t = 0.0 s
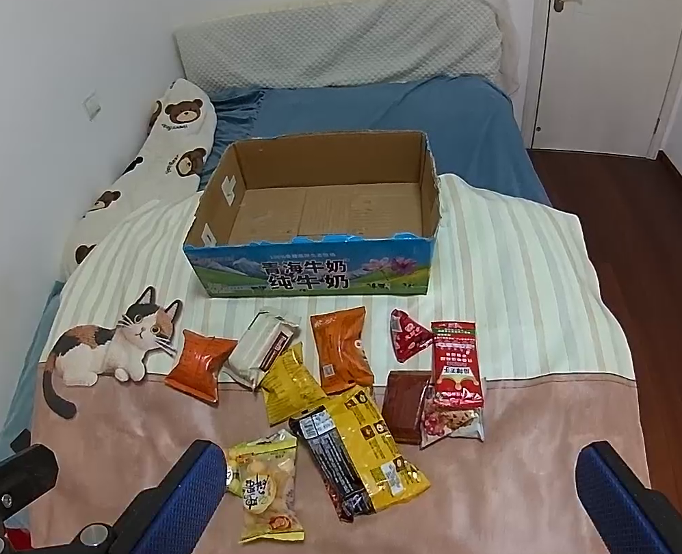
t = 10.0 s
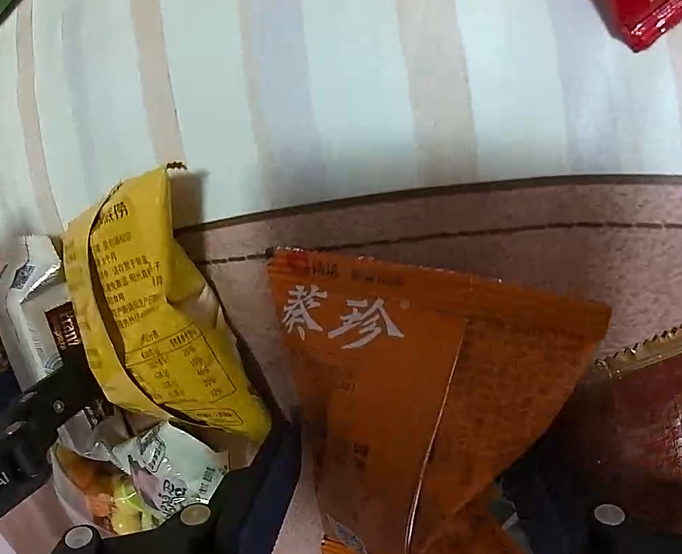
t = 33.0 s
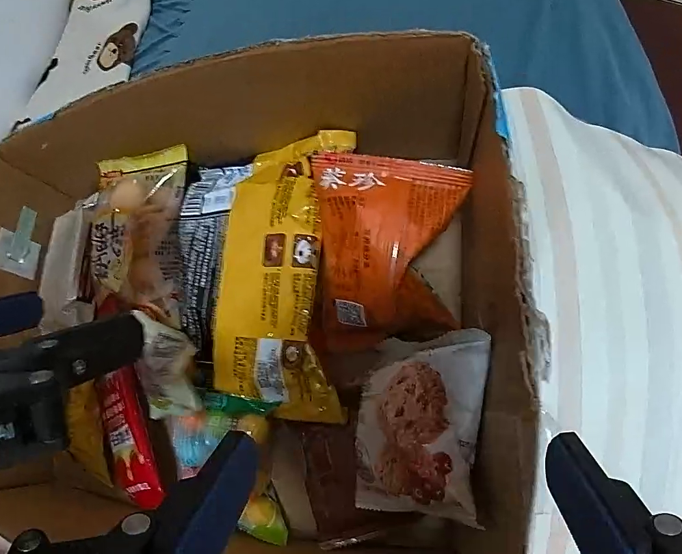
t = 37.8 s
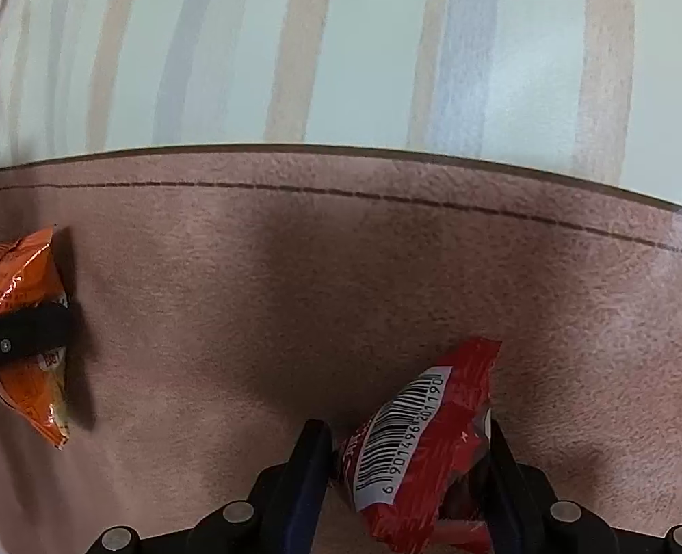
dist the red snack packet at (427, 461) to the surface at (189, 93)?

They're about 13.1 centimetres apart.

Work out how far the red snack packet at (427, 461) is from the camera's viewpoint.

I'd say 8.3 centimetres.

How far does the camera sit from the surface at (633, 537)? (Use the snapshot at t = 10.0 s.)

Approximately 5.0 centimetres.

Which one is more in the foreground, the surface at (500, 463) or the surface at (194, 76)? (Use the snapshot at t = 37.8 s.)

It looks like the surface at (500, 463) is nearer.

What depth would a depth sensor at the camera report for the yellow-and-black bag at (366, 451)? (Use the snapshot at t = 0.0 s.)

The camera is 47.2 centimetres from the yellow-and-black bag at (366, 451).

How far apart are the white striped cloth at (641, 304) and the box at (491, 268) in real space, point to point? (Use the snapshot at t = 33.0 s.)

Approximately 13.2 centimetres.

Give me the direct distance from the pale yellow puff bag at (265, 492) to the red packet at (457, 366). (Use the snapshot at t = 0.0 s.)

That's roughly 28.3 centimetres.

